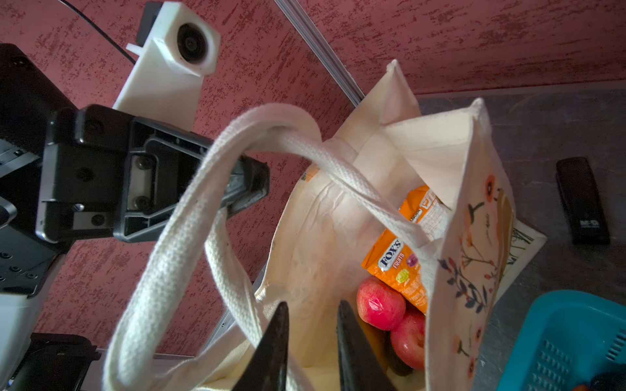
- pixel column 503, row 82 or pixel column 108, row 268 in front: Pixel column 503, row 82.
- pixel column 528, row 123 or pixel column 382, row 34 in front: Pixel column 528, row 123.
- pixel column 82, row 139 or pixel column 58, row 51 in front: Pixel column 82, row 139.
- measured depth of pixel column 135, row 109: 141 mm.
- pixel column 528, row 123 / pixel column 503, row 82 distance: 118 mm.
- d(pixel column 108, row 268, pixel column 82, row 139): 630 mm.
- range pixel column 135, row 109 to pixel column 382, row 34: 550 mm.
